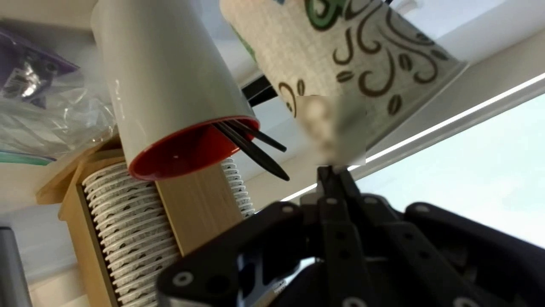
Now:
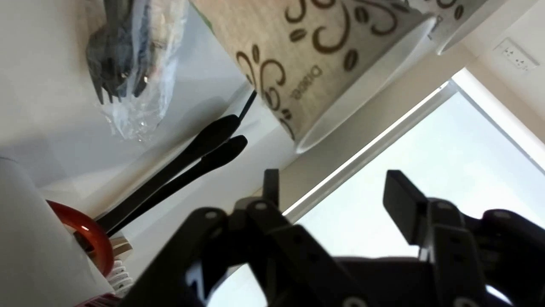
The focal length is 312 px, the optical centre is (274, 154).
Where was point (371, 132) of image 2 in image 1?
[490, 90]
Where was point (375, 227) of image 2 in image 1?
[464, 195]
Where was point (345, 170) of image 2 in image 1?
[445, 128]
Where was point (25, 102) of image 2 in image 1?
out of view
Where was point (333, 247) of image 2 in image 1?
hidden
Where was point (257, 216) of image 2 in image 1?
on the gripper
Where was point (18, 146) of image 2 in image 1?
out of view
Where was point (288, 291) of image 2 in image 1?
on the gripper
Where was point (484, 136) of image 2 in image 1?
out of view
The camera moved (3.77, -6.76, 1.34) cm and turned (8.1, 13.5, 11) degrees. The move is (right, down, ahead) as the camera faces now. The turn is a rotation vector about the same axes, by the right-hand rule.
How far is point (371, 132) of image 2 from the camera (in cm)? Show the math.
Match in image 1: (490, 90)
Lens distortion: small
Without the rotation = (490, 90) rotated by (-8.1, -13.5, -11) degrees = (382, 112)
Shift in y = 112 - 132 = -20 px
Pixels from centre = 112 - 154 = -42 px
Depth = (focal length · move down - pixels from centre · move ahead) / shift = (312 · (-6.76) - (-42) · 1.34) / (-20) = (-2109.12 - (-56.28)) / (-20) = -2052.84 / (-20) = 102.6 cm
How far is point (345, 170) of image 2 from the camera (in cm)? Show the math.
Match in image 1: (445, 128)
Lens distortion: small
Without the rotation = (445, 128) rotated by (-8.1, -13.5, -11) degrees = (355, 150)
Shift in y = 150 - 170 = -20 px
Pixels from centre = 150 - 154 = -4 px
Depth = (focal length · move down - pixels from centre · move ahead) / shift = (312 · (-6.76) - (-4) · 1.34) / (-20) = (-2109.12 - (-5.36)) / (-20) = -2103.76 / (-20) = 105.2 cm
